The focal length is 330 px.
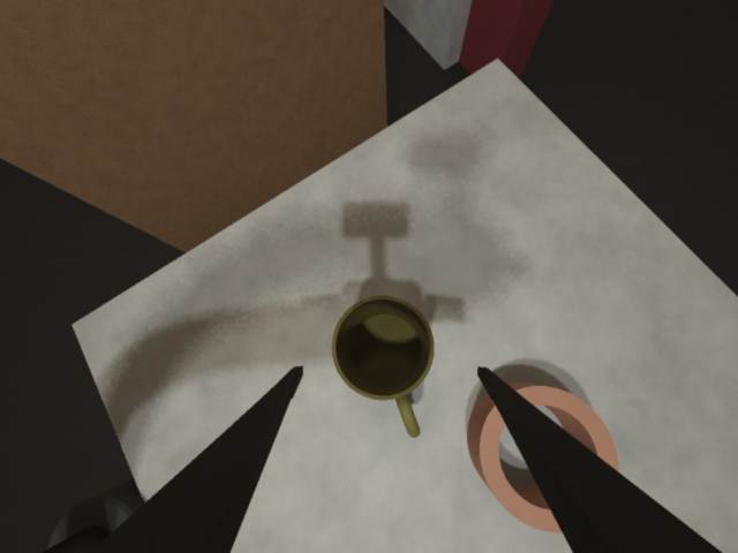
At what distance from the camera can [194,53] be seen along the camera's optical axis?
0.473 meters

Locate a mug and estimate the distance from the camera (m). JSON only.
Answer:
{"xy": [384, 351], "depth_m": 0.335}

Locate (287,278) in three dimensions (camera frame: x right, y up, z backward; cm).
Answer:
(-8.9, -0.2, -36.5)

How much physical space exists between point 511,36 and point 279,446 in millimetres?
1313

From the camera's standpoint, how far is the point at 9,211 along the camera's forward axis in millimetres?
1331

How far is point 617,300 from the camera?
33.5cm

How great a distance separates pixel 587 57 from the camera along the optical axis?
1311mm

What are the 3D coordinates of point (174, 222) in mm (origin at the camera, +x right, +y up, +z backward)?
(-427, 118, -730)

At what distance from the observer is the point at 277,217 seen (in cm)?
38.4

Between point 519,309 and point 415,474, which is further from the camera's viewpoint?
point 519,309

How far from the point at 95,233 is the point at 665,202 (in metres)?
2.088

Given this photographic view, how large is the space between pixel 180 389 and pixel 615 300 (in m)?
0.454

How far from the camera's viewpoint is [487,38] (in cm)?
115.3

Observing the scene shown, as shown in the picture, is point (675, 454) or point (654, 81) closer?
point (675, 454)

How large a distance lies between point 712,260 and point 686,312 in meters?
1.117

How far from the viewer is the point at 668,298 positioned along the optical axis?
331 millimetres

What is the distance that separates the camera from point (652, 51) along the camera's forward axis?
4.252 feet

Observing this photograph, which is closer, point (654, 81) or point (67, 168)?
point (67, 168)
